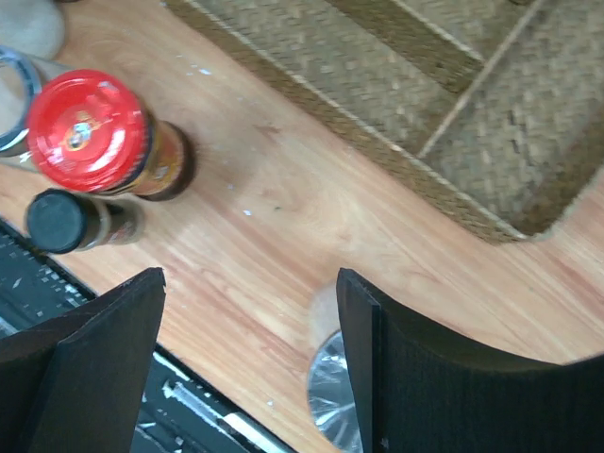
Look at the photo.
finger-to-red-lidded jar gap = 0.115 m
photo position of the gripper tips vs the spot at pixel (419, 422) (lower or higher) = higher
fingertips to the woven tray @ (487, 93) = 0.286 m
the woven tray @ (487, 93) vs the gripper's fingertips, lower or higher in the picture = higher
